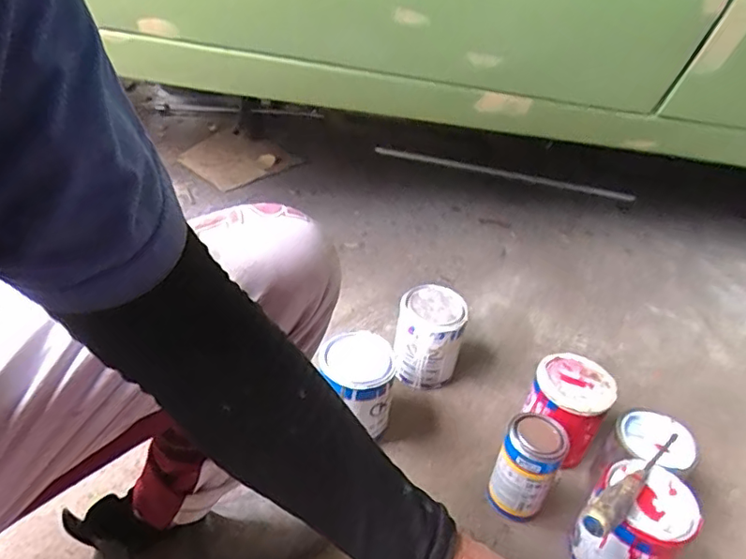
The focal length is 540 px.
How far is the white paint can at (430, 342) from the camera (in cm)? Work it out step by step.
Endpoints: (430, 284), (430, 388)
Real span ≈ 16.8 cm
Span in the image = 388 - 284 = 104 px
Distance from the camera = focal length * real span / span in the image = 540 * 16.8 / 104 = 87.2 cm
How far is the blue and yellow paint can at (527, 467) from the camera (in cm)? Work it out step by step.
Endpoints: (545, 416), (506, 517)
Real span ≈ 13.9 cm
Span in the image = sqrt((545 - 506)^2 + (517 - 416)^2) = 108 px
Distance from the camera = focal length * real span / span in the image = 540 * 13.9 / 108 = 69.5 cm
